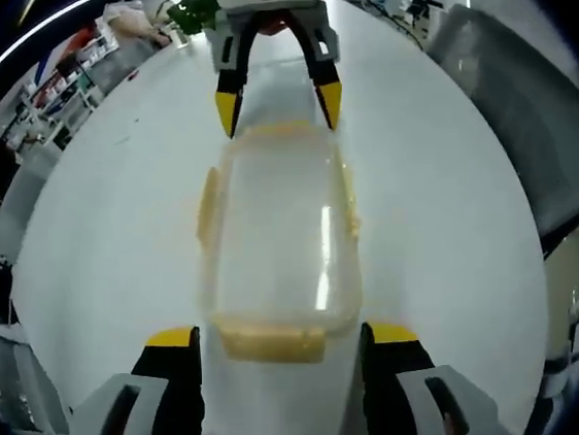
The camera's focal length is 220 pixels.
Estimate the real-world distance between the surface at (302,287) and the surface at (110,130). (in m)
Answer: Just about 0.538 m.
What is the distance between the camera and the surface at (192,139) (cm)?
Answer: About 23.9 cm from the camera.
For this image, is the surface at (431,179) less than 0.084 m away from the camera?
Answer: no
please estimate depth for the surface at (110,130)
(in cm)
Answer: Roughly 35.3 cm.
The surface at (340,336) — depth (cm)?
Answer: The depth is 12.0 cm.
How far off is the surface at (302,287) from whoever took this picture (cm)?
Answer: Estimated at 13.9 cm.
